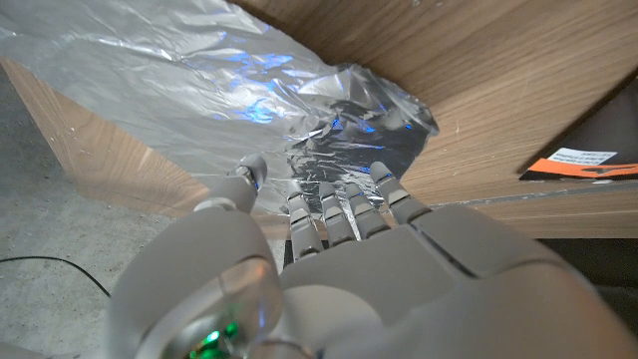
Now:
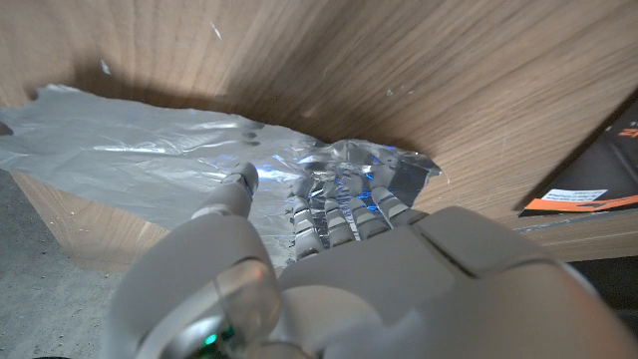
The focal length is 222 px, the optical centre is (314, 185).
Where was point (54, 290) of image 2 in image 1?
[59, 214]
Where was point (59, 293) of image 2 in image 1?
[64, 217]
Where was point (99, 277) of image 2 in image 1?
[101, 207]
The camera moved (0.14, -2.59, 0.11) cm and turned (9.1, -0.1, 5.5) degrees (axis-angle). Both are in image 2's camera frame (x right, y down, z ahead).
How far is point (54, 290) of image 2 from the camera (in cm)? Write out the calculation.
Same point in image 1: (59, 214)
Lens distortion: small, but non-square pixels can throw off triangulation
Depth by eye ≈ 75.5 cm
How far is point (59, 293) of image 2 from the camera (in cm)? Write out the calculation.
Same point in image 1: (64, 217)
Lens distortion: small, but non-square pixels can throw off triangulation
Depth by eye ≈ 75.6 cm
